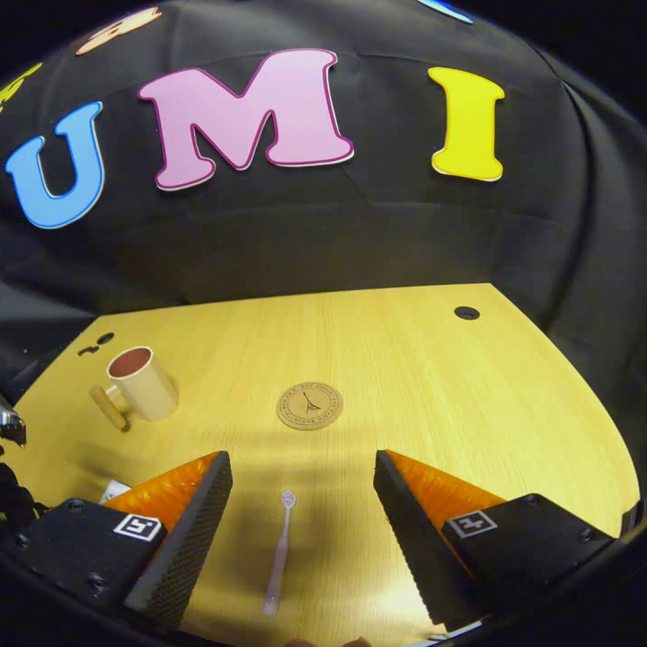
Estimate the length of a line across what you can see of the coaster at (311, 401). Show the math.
Real size ≈ 8.3 cm
Edges: (277, 406), (341, 406)
Size in pixels = 341 - 277 = 64 px
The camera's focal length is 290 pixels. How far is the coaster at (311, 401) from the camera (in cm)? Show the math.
Distance = focal length * real size / size in pixels = 290 * 8.3 / 64 = 37.6 cm
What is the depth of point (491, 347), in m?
0.388
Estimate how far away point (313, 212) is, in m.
0.493
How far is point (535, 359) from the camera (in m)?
0.335
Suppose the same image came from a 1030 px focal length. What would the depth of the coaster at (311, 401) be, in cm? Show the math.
Distance = focal length * real size / size in pixels = 1030 * 8.3 / 64 = 133.6 cm
